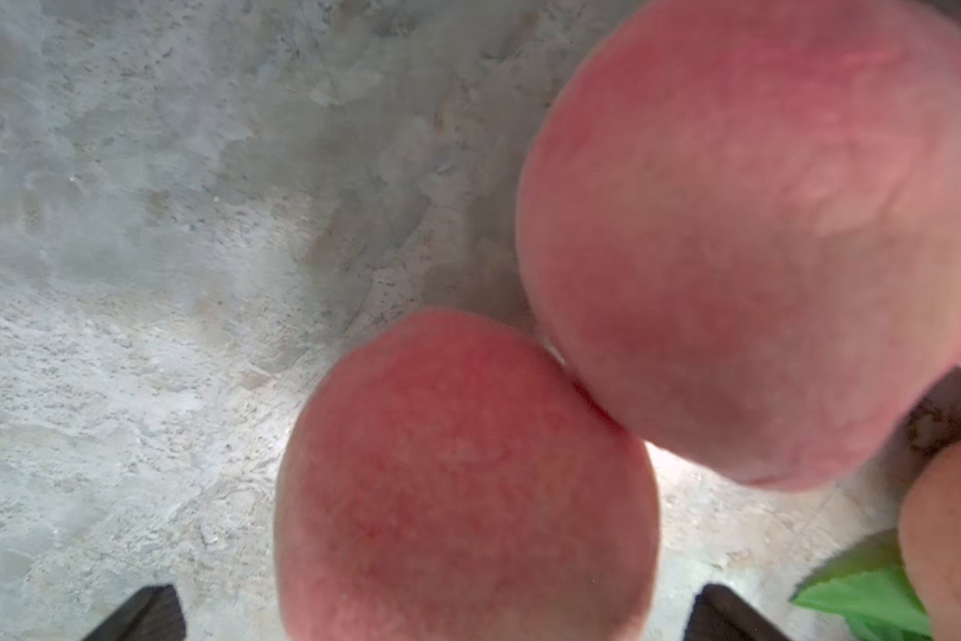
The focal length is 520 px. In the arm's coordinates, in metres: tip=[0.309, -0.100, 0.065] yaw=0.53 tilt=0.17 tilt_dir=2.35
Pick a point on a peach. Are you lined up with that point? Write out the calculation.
Peach: at (465, 535)
Where the gripper would land: (427, 609)
Gap right in the picture ~ 0.007 m
Gap up in the picture ~ 0.019 m
Picture right, in the arm's axes = (cos(yaw), sin(yaw)) = (cos(0.53), sin(0.53)) = (0.863, 0.506)
Picture up, in the arm's axes = (-sin(yaw), cos(yaw)) = (-0.506, 0.863)
Move = gap right * picture right + gap up * picture up = 0.007 * (0.863, 0.506) + 0.019 * (-0.506, 0.863) = (-0.004, 0.020) m
New position = tip + move = (0.309, -0.100) + (-0.004, 0.020) = (0.305, -0.080) m
Length of the move = sqrt((-0.004)**2 + 0.020**2) = 0.02040 m
Lined up (within 0.02 m)? 0.02040 >= 0.02, so no
